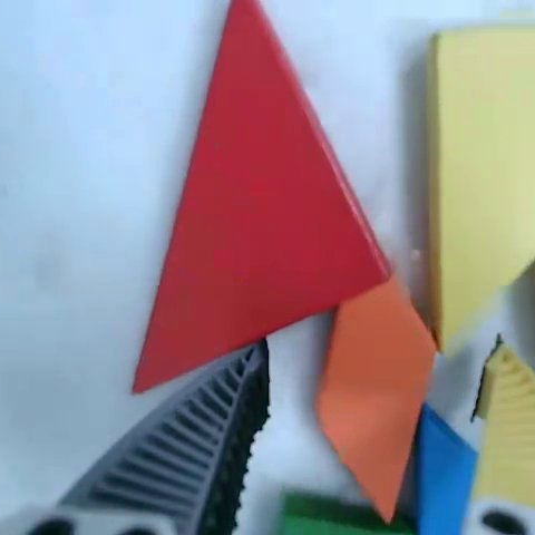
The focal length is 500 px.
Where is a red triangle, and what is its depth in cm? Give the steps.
Position in the image: (272, 245)
Edges: (184, 192), (374, 241)
Apparent span = √((374 − 184)² + (241 − 192)²) = 196 px
Real span ≈ 4.3 cm
Distance = focal length × real span / apparent span = 500 × 4.3 / 196 = 11.0 cm
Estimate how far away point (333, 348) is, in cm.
11.7
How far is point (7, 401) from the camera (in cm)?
12.6
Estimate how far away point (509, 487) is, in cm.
7.7
